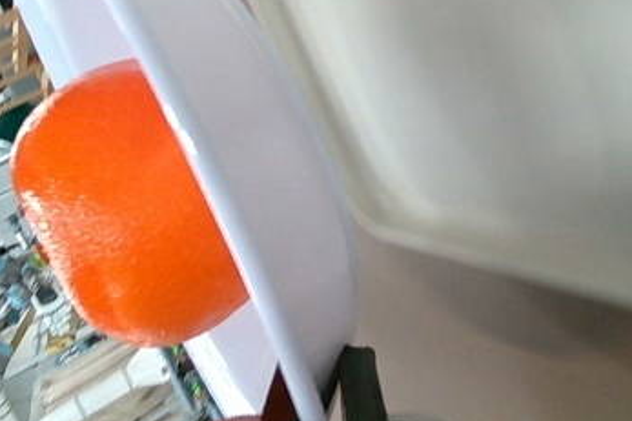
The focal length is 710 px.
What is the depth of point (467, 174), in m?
0.258
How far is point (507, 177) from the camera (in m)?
0.236
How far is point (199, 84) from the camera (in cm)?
12.2
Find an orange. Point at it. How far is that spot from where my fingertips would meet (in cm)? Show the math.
Where the fingertips would meet: pixel (333, 382), depth ~ 16.4 cm
Orange: pixel (106, 184), depth ~ 14.0 cm
Ahead = object depth - fingertip depth = 14.0 - 16.4 = -2.4 cm
Right of the fingertips ~ -4.4 cm
Down from the fingertips ~ -4.8 cm
Distance = sqrt(ahead**2 + right**2 + down**2) = sqrt((-2.4)**2 + (-4.4)**2 + (-4.8)**2) = 6.9 cm
